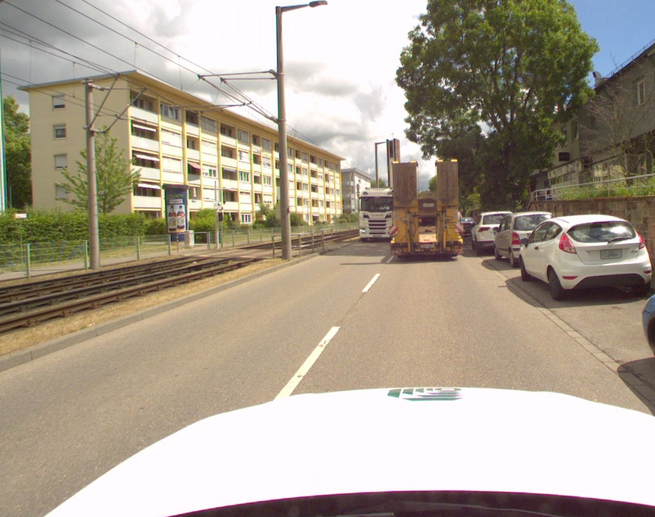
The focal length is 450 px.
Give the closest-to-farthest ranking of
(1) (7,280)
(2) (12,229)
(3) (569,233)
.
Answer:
1. (3) (569,233)
2. (1) (7,280)
3. (2) (12,229)

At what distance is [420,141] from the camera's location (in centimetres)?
3043

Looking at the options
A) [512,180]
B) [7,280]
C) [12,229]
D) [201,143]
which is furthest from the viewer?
[201,143]

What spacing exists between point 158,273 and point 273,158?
171 ft

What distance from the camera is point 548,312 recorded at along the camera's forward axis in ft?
21.9

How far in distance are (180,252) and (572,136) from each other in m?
25.0

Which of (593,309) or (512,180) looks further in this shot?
(512,180)

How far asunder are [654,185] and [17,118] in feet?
190

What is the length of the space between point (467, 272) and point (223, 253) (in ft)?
54.5

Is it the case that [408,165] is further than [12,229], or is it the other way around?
[12,229]

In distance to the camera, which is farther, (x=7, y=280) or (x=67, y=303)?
(x=7, y=280)

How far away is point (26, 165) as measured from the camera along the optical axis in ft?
168

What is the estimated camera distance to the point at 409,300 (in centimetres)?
829

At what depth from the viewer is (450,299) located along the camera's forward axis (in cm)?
827

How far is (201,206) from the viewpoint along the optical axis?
52145 millimetres

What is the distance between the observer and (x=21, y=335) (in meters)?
8.20

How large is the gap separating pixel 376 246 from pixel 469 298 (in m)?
17.1

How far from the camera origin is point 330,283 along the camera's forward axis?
36.4 feet

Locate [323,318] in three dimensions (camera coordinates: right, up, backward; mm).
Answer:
(8, -904, -7273)

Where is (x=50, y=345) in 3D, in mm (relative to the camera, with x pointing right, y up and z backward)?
(-3190, -989, -6335)

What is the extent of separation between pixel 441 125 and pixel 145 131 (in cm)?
2890

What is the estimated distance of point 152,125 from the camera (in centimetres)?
4540

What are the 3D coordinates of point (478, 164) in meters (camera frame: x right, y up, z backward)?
(9.02, 5.53, -25.41)
